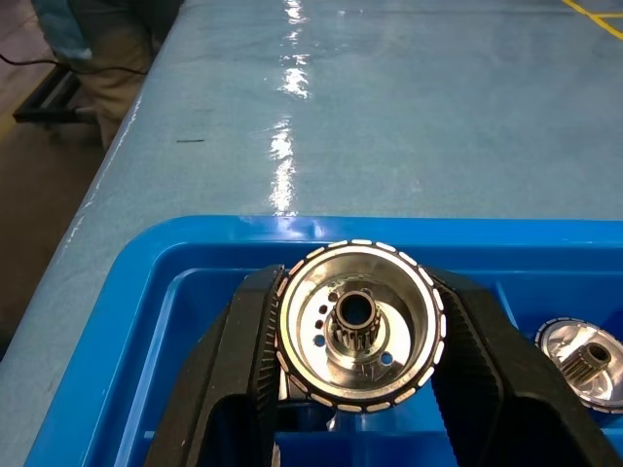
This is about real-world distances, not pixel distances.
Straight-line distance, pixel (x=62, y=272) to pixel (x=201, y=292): 10.0 centimetres.
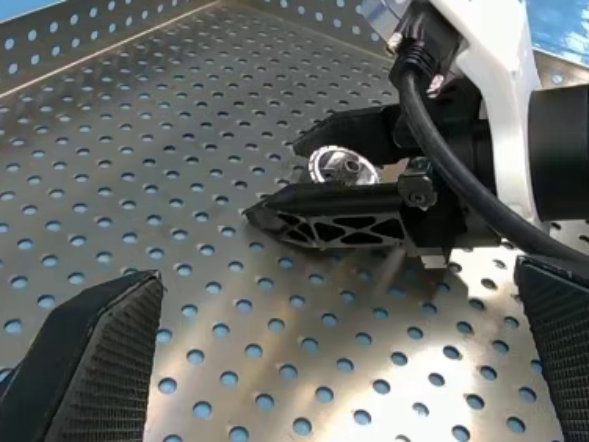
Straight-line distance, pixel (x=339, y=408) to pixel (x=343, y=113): 13.7 centimetres.
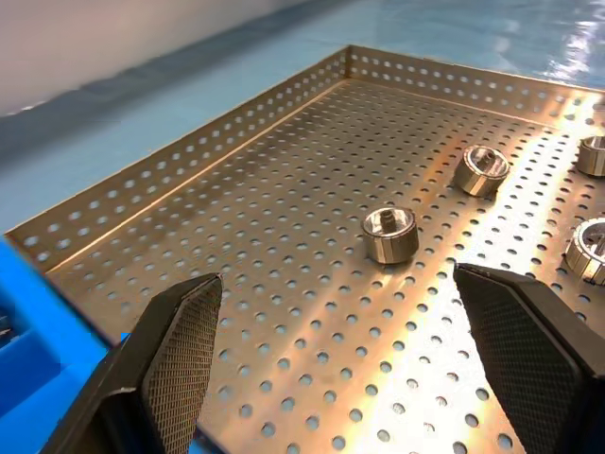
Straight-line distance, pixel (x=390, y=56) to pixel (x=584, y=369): 41.3 centimetres.
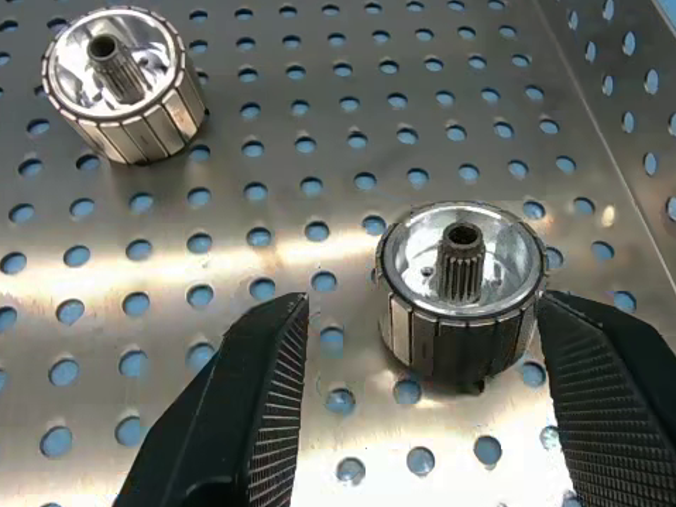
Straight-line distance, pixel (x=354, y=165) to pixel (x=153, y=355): 8.6 centimetres.
